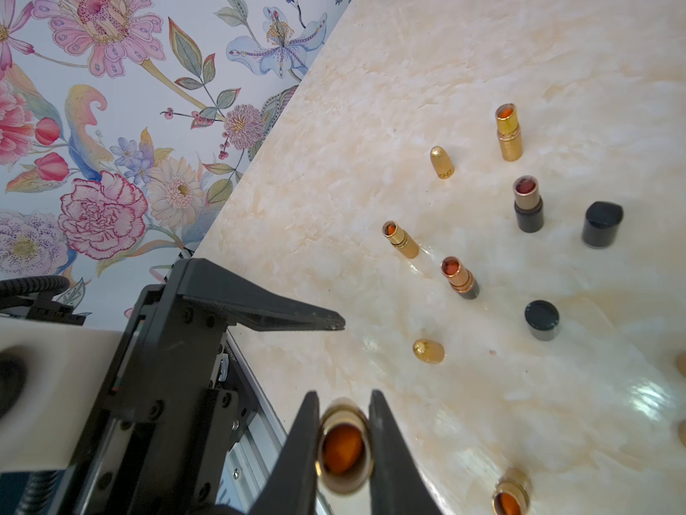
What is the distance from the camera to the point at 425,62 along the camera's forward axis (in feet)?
1.336

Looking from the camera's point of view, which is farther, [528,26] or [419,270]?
[528,26]

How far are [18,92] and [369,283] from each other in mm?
555

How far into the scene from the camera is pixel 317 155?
1.568ft

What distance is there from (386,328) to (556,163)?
0.221 meters

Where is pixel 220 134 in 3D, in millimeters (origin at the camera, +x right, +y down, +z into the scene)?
(-254, -237, 587)

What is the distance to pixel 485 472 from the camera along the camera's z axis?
22.5 centimetres

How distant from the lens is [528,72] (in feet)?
1.023

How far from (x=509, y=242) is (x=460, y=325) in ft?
0.280

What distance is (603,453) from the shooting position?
19.4 centimetres

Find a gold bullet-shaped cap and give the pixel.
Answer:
(429, 350)

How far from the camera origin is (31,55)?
0.393m

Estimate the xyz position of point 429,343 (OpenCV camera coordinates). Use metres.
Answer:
(0.075, 0.069, 0.252)

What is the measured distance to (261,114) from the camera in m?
0.621

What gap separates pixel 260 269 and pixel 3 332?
39.3 centimetres

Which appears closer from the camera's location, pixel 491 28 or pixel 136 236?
pixel 491 28

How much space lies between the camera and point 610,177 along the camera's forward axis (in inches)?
9.43

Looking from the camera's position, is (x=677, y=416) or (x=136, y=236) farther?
(x=136, y=236)

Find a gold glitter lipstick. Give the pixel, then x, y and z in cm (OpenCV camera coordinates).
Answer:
(344, 446), at (0.1, 4.9, 8.3)
